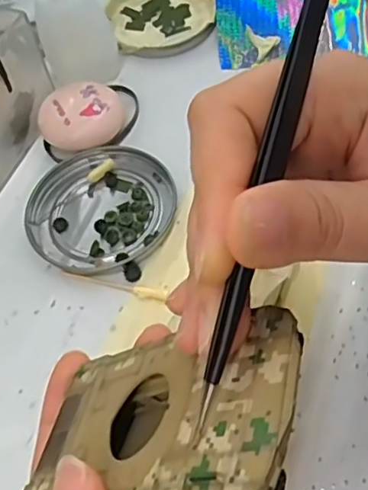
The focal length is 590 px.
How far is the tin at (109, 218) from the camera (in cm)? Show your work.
Opposite edges: (25, 208), (177, 208)
Physical size ≈ 8.3 cm
Apparent size = 177 − 25 = 152 px
Distance from the camera = focal length × physical size ÷ apparent size = 590 × 8.3 ÷ 152 = 32.2 cm
